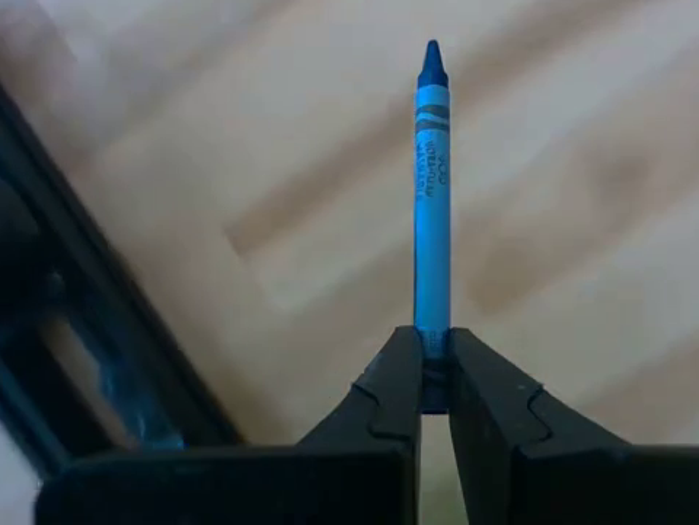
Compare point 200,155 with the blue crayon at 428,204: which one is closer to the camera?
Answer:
The blue crayon at 428,204
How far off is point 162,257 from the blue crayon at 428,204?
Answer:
0.140 meters
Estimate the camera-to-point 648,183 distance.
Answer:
0.160 meters
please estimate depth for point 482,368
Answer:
0.081 meters
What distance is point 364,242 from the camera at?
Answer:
0.187 meters
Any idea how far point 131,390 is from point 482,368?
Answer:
0.163 meters
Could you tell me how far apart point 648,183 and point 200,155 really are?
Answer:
0.172 meters
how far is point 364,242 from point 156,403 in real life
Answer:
0.105 meters
